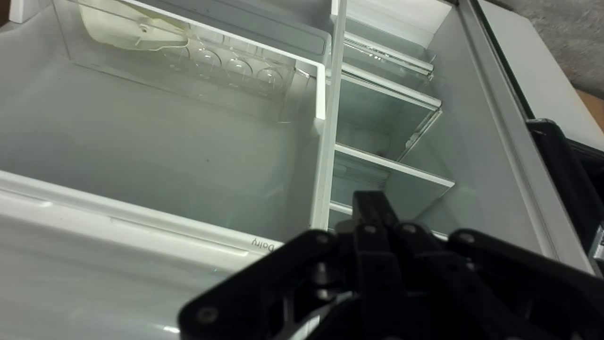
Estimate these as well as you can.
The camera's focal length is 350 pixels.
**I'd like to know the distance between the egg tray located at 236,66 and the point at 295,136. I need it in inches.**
5.7 in

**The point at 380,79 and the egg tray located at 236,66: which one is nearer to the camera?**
the egg tray located at 236,66

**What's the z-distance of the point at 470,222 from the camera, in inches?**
36.6 in

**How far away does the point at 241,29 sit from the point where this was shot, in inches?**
17.6 in

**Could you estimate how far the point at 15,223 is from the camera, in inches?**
13.9 in

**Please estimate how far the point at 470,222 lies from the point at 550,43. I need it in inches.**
50.4 in

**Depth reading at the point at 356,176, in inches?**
60.0 in

